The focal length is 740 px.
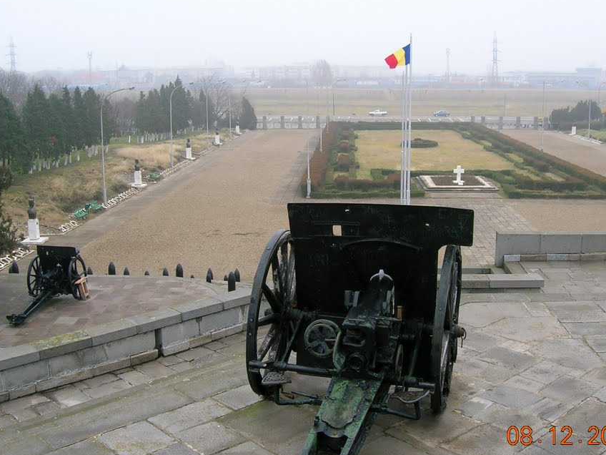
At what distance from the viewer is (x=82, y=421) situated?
23.0ft

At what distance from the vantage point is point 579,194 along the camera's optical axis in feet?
121

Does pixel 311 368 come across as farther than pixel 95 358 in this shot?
No

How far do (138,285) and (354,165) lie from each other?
32462mm

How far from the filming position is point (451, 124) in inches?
3014

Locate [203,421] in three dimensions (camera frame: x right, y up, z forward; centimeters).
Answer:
(-92, -178, 686)

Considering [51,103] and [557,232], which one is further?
[51,103]

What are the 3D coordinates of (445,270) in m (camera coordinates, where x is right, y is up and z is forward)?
(1.24, -0.38, 6.40)

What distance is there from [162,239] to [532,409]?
2218cm

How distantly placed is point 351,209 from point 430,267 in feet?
3.01

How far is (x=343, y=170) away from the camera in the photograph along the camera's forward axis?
4534cm

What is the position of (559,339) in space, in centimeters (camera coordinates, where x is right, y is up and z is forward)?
(325, -141, 925)

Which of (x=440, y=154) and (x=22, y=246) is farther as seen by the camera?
(x=440, y=154)

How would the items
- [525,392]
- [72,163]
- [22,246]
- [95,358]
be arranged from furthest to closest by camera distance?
1. [72,163]
2. [22,246]
3. [95,358]
4. [525,392]

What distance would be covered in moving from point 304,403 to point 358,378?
666 millimetres

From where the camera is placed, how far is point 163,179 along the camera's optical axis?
44.4 metres

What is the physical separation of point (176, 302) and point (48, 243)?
14630mm

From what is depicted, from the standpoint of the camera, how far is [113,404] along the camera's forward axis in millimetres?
7415

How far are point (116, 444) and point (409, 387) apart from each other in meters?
2.54

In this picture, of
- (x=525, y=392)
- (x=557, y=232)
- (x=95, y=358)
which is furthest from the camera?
(x=557, y=232)

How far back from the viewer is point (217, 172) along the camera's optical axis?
151 ft

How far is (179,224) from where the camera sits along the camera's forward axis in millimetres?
30721

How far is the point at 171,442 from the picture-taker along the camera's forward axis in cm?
640
